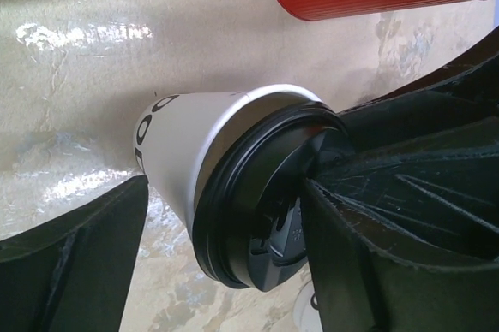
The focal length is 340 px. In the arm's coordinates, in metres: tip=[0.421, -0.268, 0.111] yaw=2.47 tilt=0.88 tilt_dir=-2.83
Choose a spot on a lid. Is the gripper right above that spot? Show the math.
Lid: at (254, 204)
Spot straight below the gripper: (222, 184)
Error right in the picture ≈ -0.004 m
Error up in the picture ≈ 0.000 m
Picture right, in the arm's axes = (cos(yaw), sin(yaw)) = (cos(2.47), sin(2.47)) = (-0.783, 0.622)
Picture up, in the arm's axes = (-sin(yaw), cos(yaw)) = (-0.622, -0.783)
Move = error right · picture right + error up · picture up = -0.004 · (-0.783, 0.622) + 0.000 · (-0.622, -0.783) = (0.003, -0.002) m
Target = tip + move = (0.421, -0.268) + (0.003, -0.002) = (0.424, -0.270) m
Distance to move = √(0.003² + (-0.002)²) = 0.004 m
Lined up (within 0.02 m)? 0.004 < 0.02, so yes
